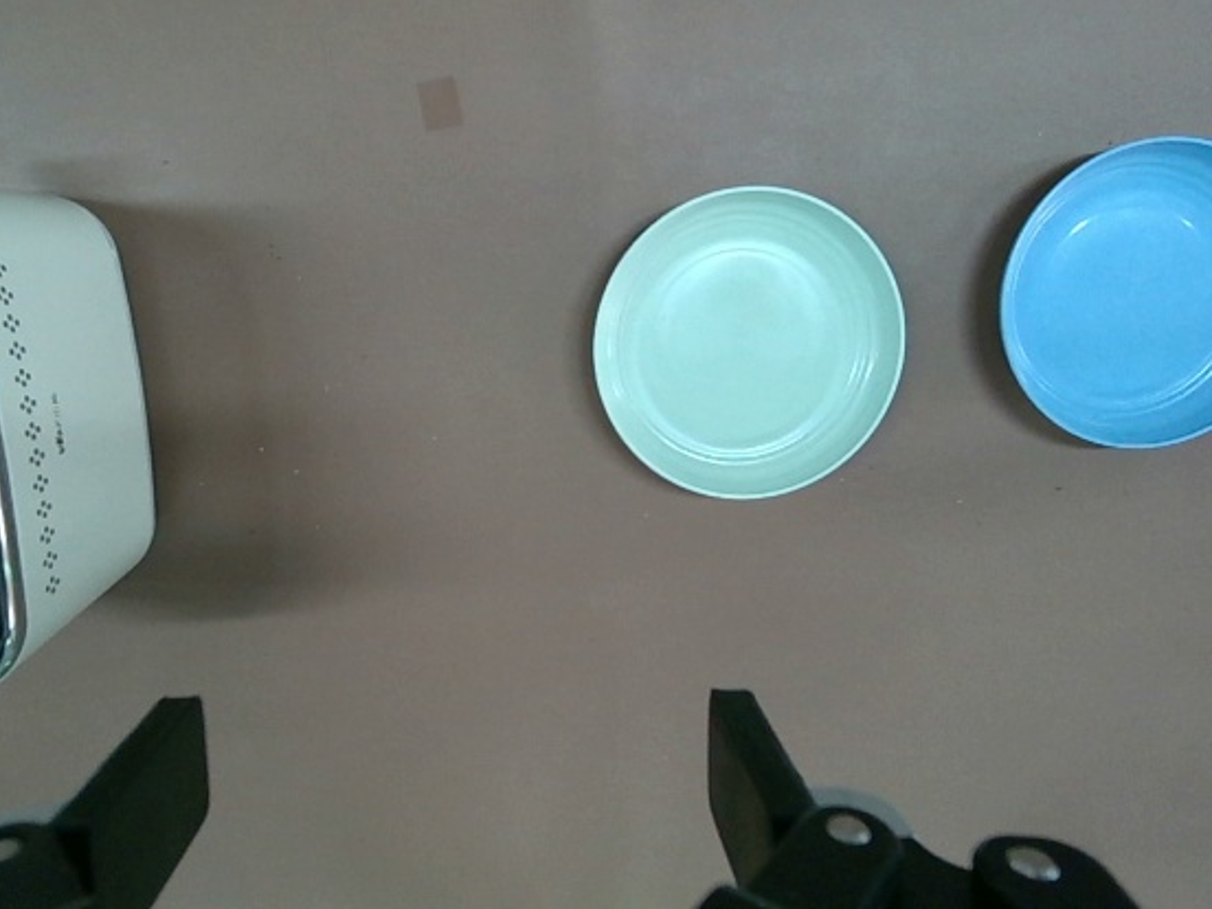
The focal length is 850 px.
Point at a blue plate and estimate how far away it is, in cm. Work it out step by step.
Location: (1107, 284)
Edges: (1106, 152), (1106, 444)
Apparent size = 444 - 152 = 292 px
Real size ~ 18.6 cm
Depth = focal length * real size / apparent size = 850 * 18.6 / 292 = 54.1 cm
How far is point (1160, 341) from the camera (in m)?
0.556
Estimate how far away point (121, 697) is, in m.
0.593
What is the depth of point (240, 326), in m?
0.552
